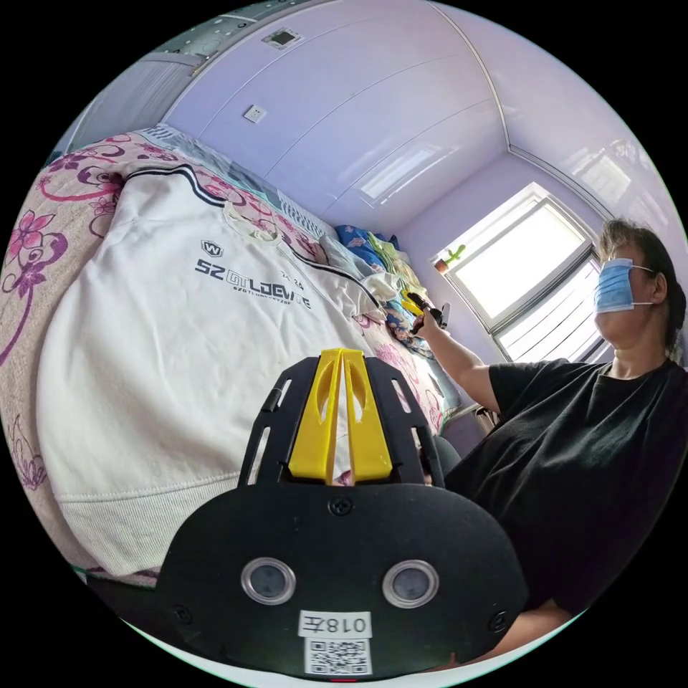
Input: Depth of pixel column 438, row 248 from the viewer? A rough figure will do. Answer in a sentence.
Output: Along the camera's viewing axis, pixel column 438, row 248 is 6 feet out.
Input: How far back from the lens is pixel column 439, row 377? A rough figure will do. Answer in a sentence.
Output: The camera depth at pixel column 439, row 377 is 5 feet.
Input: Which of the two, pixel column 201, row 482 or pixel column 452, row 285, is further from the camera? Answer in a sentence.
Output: Out of pixel column 201, row 482 and pixel column 452, row 285, the one further from the camera is pixel column 452, row 285.
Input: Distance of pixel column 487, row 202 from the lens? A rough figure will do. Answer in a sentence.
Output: From the look of it, pixel column 487, row 202 is 5 feet from the camera.
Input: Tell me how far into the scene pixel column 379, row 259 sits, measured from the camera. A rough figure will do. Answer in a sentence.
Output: Pixel column 379, row 259 has a depth from the camera of 5 feet.
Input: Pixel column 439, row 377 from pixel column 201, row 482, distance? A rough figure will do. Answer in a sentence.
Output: The actual distance between pixel column 439, row 377 and pixel column 201, row 482 is close to 6 feet.
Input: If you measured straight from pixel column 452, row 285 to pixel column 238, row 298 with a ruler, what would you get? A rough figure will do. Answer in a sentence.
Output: Measured in 3D, the distance from pixel column 452, row 285 to pixel column 238, row 298 is 7 feet.
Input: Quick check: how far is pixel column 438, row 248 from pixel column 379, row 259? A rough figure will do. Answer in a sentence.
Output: A string stretched from pixel column 438, row 248 to pixel column 379, row 259 would measure 3 feet.
